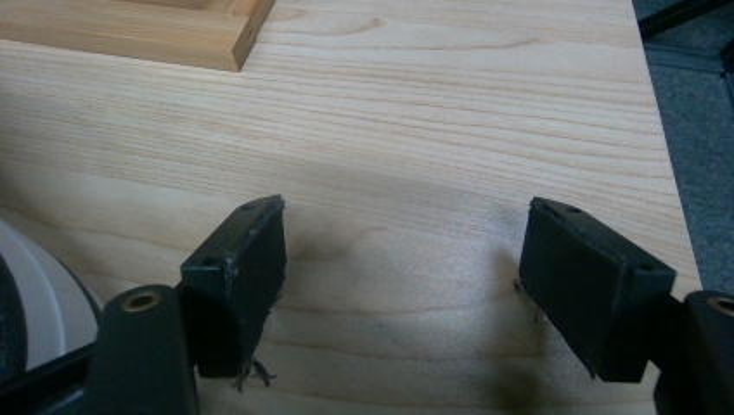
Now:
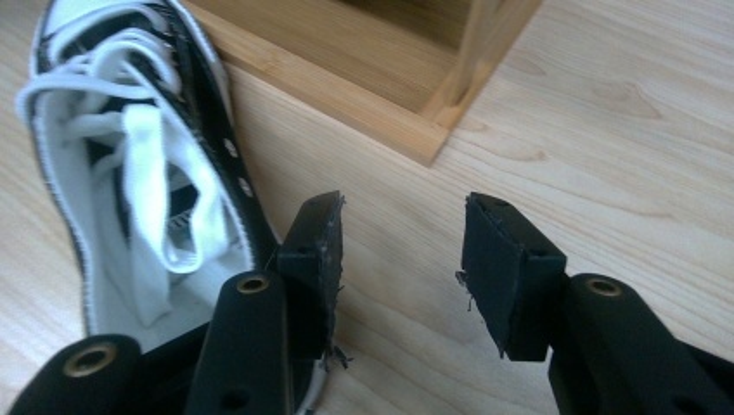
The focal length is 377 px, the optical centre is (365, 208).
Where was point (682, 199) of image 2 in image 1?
[542, 21]
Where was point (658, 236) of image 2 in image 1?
[531, 62]
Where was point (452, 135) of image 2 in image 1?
[261, 29]
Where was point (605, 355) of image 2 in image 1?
on the gripper
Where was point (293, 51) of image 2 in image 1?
out of view
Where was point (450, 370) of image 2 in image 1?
[327, 302]
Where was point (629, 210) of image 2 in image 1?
[491, 46]
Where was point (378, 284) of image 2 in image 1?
[196, 228]
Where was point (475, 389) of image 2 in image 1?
[368, 314]
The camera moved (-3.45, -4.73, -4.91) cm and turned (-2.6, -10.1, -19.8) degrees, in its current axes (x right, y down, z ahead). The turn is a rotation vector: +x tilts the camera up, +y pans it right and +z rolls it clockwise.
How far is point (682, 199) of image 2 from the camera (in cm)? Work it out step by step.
Match in image 1: (542, 21)
Lens distortion: small
With the camera's turn undone = (542, 21) rotated by (2.6, 10.1, 19.8) degrees = (703, 69)
Parallax in y = 69 - 199 = -130 px
Pixels from centre = 69 - 208 = -139 px
Depth = (focal length · move down - pixels from centre · move ahead) / parallax = (377 · (-4.73) - (-139) · (-4.91)) / (-130) = (-1783.21 - 682.49) / (-130) = -2465.7 / (-130) = 19.0 cm
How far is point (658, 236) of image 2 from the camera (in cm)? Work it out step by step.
Match in image 1: (531, 62)
Lens distortion: small
With the camera's turn undone = (531, 62) rotated by (2.6, 10.1, 19.8) degrees = (671, 111)
Parallax in y = 111 - 236 = -125 px
Pixels from centre = 111 - 208 = -97 px
Depth = (focal length · move down - pixels from centre · move ahead) / parallax = (377 · (-4.73) - (-97) · (-4.91)) / (-125) = (-1783.21 - 476.27) / (-125) = -2259.48 / (-125) = 18.1 cm
